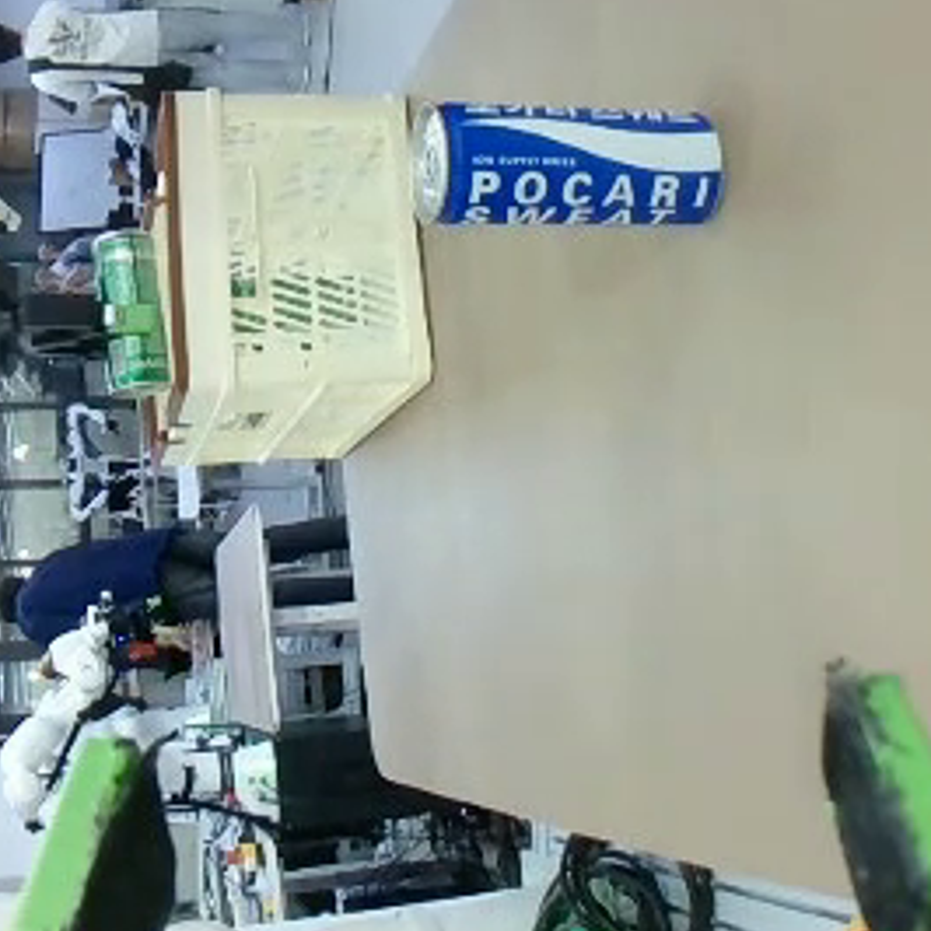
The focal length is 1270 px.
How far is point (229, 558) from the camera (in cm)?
379.8
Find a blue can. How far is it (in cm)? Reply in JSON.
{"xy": [572, 169], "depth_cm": 51.4}
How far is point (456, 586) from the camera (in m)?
0.96
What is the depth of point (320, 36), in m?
6.08
